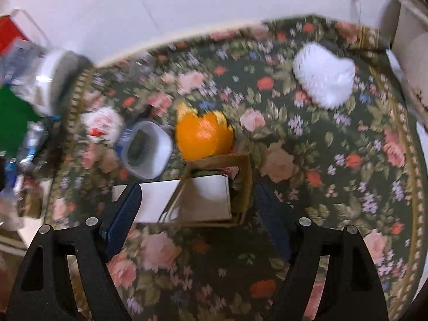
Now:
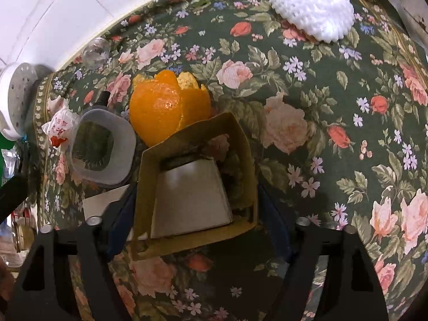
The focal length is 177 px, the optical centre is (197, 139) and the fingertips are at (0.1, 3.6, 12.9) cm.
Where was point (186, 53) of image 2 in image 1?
[220, 93]
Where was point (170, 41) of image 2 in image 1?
[209, 77]
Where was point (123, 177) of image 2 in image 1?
[156, 175]
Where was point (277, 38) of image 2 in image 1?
[290, 99]
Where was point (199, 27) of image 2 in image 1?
[234, 71]
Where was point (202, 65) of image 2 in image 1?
[231, 107]
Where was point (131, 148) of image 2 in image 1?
[166, 155]
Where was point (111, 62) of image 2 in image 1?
[155, 79]
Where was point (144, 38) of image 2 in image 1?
[186, 66]
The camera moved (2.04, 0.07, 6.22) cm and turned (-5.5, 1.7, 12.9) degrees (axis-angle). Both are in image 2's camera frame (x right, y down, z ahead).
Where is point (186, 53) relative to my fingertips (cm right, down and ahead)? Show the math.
Same point in image 1: (220, 93)
Lens distortion: too large to triangulate
Depth by eye ≈ 18.2 cm
Right of the camera ≈ -1.3 cm
Down from the camera ≈ -9.6 cm
Offset = (right, down, depth) - fingertips = (-1.3, -9.6, 18.2) - (0.1, 3.6, 12.9) = (-1.4, -13.2, 5.3) cm
Between the fingers? no
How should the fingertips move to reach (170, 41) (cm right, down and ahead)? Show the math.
Same point in image 1: (209, 77)
Lens distortion: too large to triangulate
Depth by eye ≈ 20.2 cm
Right of the camera ≈ -3.6 cm
Down from the camera ≈ -12.7 cm
Offset = (right, down, depth) - fingertips = (-3.6, -12.7, 20.2) - (0.1, 3.6, 12.9) = (-3.7, -16.3, 7.3) cm
Between the fingers? no
